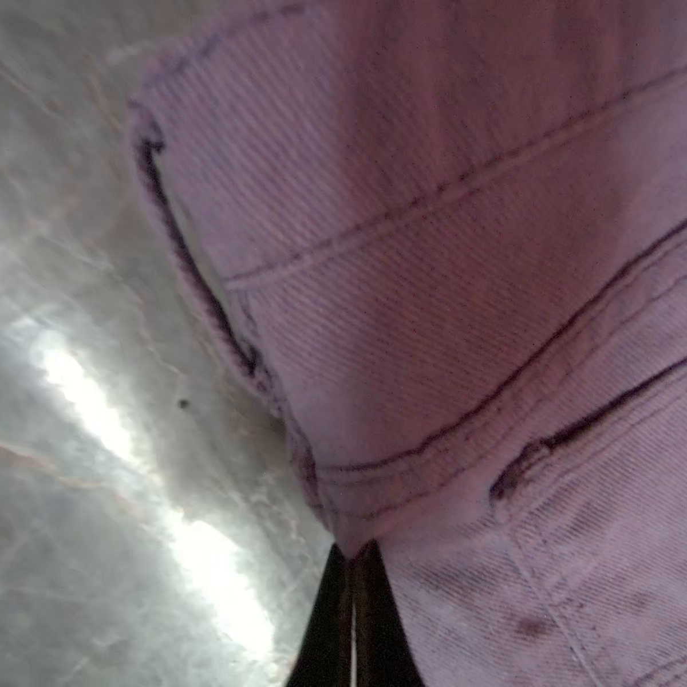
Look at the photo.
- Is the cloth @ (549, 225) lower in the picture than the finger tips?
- no
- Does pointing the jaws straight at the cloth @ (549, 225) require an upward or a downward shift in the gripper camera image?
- up
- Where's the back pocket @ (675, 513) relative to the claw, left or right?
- right
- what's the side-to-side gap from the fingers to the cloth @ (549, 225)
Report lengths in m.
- 0.051 metres right
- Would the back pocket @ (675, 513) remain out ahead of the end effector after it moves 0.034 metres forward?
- no
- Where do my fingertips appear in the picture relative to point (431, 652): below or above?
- above
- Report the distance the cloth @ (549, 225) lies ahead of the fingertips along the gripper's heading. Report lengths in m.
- roughly 0.039 metres
